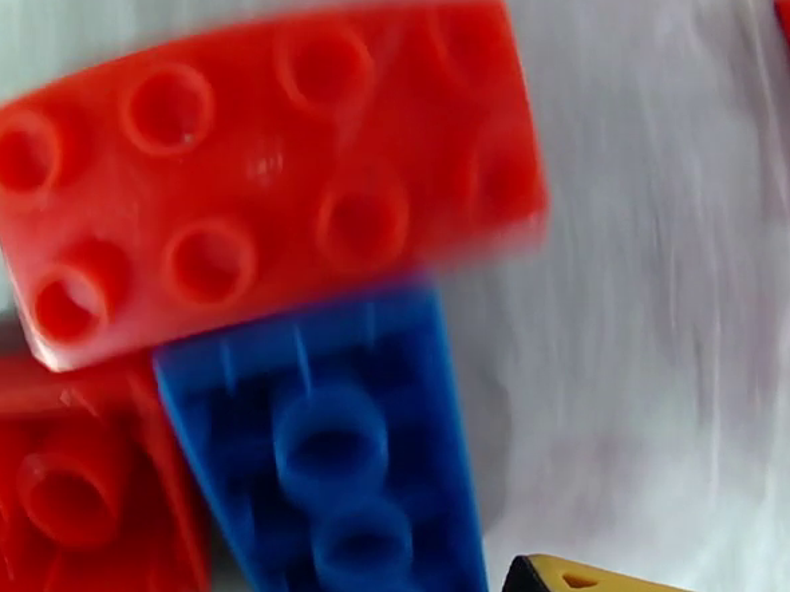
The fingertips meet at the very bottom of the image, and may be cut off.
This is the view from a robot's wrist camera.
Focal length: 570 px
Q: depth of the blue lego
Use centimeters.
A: 6.5 cm
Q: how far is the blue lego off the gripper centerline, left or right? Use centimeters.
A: 0.2 cm left
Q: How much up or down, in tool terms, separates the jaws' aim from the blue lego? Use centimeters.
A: 3.7 cm up
